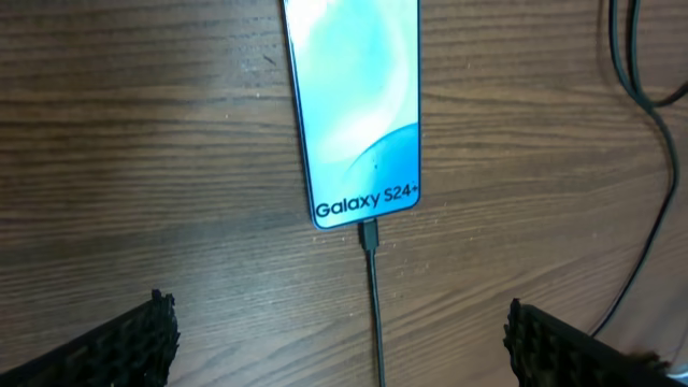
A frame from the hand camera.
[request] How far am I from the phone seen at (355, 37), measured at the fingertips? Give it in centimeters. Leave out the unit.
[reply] 14.6
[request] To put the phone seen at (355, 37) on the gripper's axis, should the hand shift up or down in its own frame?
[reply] up
